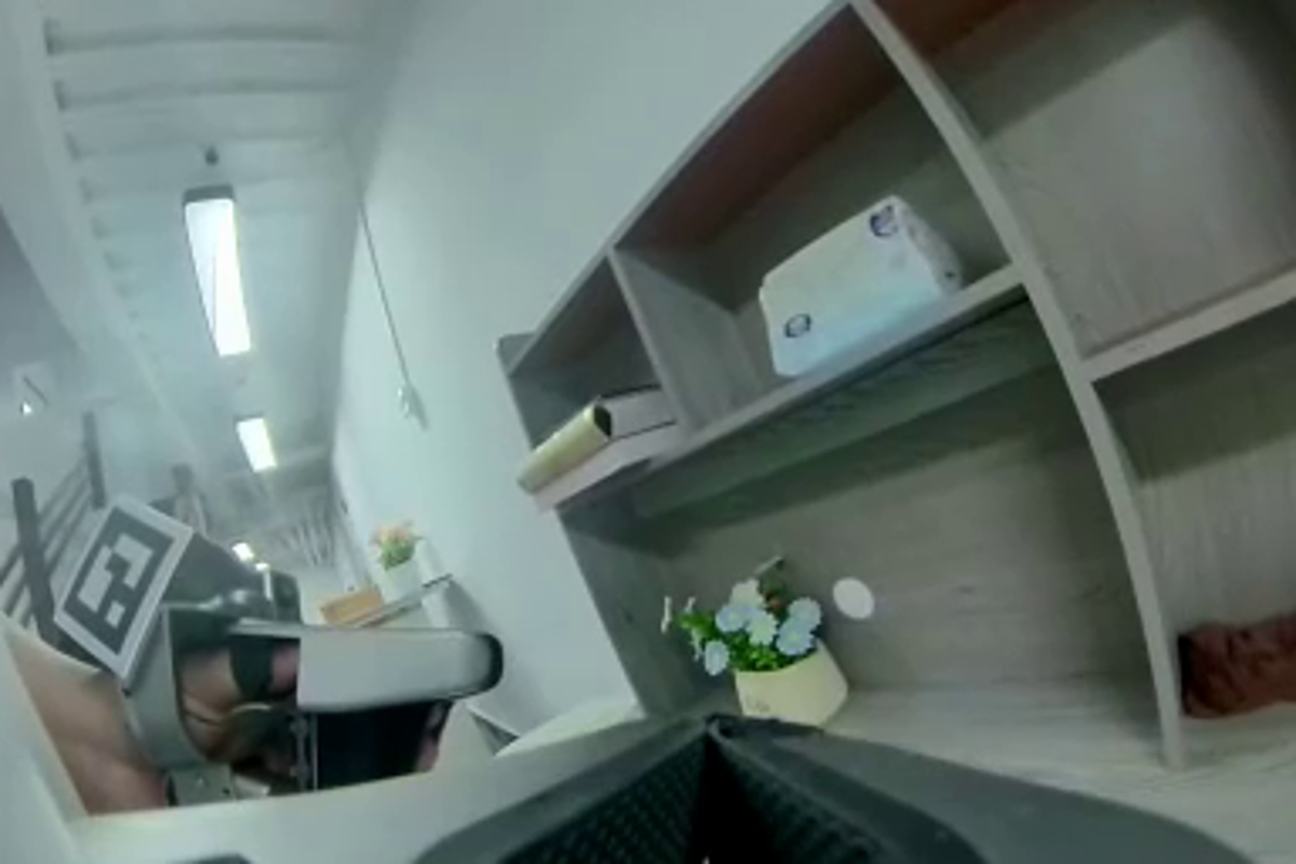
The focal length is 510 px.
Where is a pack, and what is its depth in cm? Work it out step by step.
Location: (865, 281)
Edges: (767, 329), (936, 236)
Apparent size = √((936 - 767)² + (329 - 236)²) = 193 px
True size ≈ 13.8 cm
Distance from the camera = focal length · true size / apparent size = 510 · 13.8 / 193 = 36.5 cm
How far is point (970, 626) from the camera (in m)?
0.455
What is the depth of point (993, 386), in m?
0.390
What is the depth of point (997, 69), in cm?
31.4
